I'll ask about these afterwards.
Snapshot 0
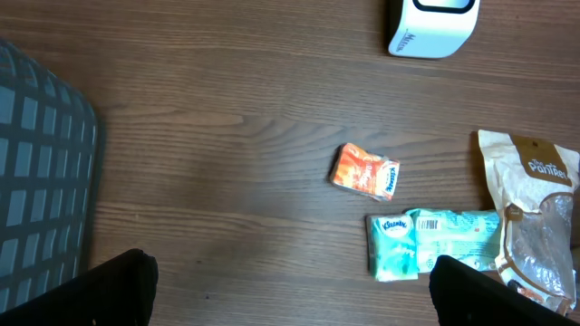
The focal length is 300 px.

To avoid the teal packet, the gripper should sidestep left.
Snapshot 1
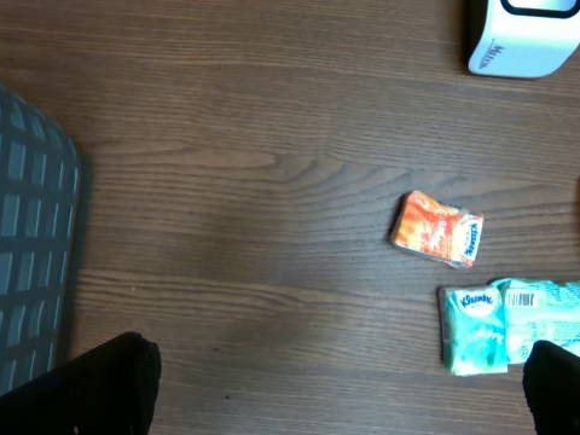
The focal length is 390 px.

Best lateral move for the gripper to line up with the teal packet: right.
